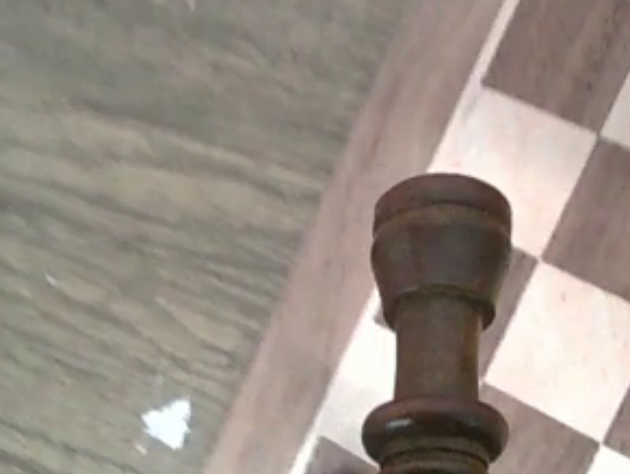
**Question:** Please report the distance between the lens and the surface at (247,22).
**Answer:** Roughly 9.8 in

**Question:** distance camera the surface at (416,96)
**Answer:** Roughly 7.9 in

**Question:** Of the surface at (563,312) and the surface at (369,33), which one is farther from the camera?
**Answer:** The surface at (369,33)

**Question:** is the surface at (18,386) nearer to camera compared to the surface at (490,55)
**Answer:** No

